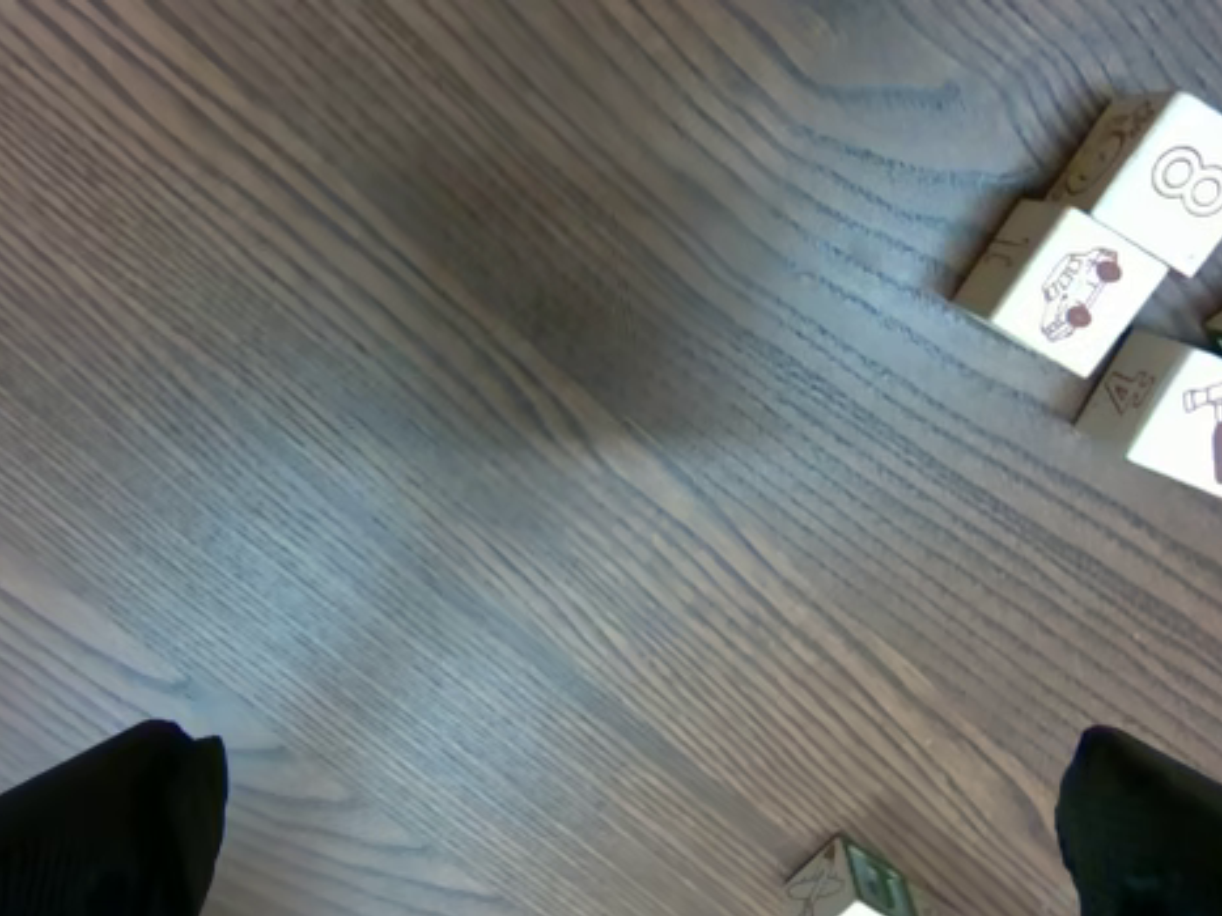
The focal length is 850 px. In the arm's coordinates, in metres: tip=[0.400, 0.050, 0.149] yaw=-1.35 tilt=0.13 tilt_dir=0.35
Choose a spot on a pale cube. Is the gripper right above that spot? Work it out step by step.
Pale cube: pixel (1170, 168)
Spot straight below the gripper: (620, 416)
Error right in the image ~ 0.123 m
Error up in the image ~ 0.067 m
Image right, in the arm's axes = (cos(yaw), sin(yaw)) = (cos(-1.35), sin(-1.35)) = (0.219, -0.976)
Image up, in the arm's axes = (-sin(yaw), cos(yaw)) = (0.976, 0.219)
Move = error right * image right + error up * image up = 0.123 * (0.219, -0.976) + 0.067 * (0.976, 0.219) = (0.092, -0.105) m
Goal = tip + move = (0.400, 0.050) + (0.092, -0.105) = (0.492, -0.055) m
Length of the move = sqrt(0.092**2 + (-0.105)**2) = 0.140 m
Lined up (within 0.02 m)? 0.140 >= 0.02, so no
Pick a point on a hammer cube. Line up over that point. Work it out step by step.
Hammer cube: pixel (1181, 409)
Spot straight below the gripper: (620, 416)
Error right in the image ~ 0.138 m
Error up in the image ~ 0.012 m
Image right, in the arm's axes = (cos(yaw), sin(yaw)) = (cos(-1.35), sin(-1.35)) = (0.219, -0.976)
Image up, in the arm's axes = (-sin(yaw), cos(yaw)) = (0.976, 0.219)
Move = error right * image right + error up * image up = 0.138 * (0.219, -0.976) + 0.012 * (0.976, 0.219) = (0.042, -0.132) m
Goal = tip + move = (0.400, 0.050) + (0.042, -0.132) = (0.442, -0.082) m
Length of the move = sqrt(0.042**2 + (-0.132)**2) = 0.139 m
Lined up before moving (within 0.02 m)? 0.139 >= 0.02, so no
